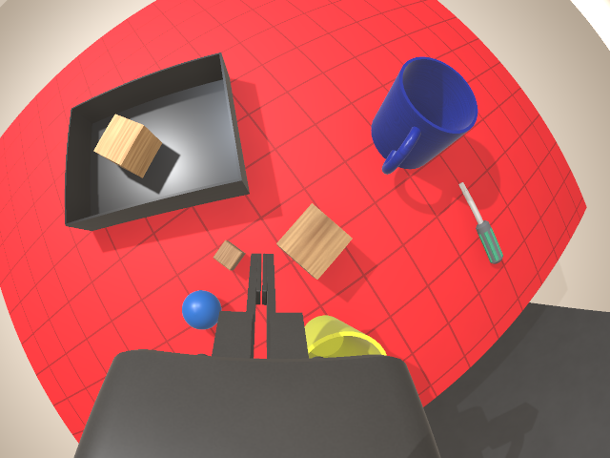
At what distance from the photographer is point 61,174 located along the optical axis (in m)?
0.277

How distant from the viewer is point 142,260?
10.72 inches

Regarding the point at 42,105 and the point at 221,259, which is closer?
the point at 221,259

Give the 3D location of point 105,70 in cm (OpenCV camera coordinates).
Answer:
(-29.9, -25.1, 29.9)

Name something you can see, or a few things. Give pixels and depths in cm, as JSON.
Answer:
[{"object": "cube", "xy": [314, 241], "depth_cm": 23.9}, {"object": "screwdriver", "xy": [484, 231], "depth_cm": 28.2}, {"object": "mug", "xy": [434, 102], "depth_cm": 27.0}, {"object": "ball", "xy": [201, 309], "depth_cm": 23.4}, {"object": "bin", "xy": [180, 157], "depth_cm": 28.5}]

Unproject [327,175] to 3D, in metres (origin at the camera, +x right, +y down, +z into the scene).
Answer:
(0.025, -0.058, 0.295)

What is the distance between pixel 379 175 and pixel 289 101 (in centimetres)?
13.5

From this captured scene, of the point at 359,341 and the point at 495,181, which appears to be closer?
the point at 359,341

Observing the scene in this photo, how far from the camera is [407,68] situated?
220mm

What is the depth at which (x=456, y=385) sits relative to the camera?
1.829 feet

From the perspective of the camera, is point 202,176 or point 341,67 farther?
point 341,67

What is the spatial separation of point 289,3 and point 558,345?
0.839 meters

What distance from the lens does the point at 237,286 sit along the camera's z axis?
0.276 metres

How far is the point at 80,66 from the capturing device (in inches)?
11.75

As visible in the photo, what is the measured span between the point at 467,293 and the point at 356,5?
0.437 m

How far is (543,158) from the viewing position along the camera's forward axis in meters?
0.322

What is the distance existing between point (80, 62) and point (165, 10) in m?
0.172

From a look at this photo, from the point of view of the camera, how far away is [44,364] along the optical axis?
24.1 cm
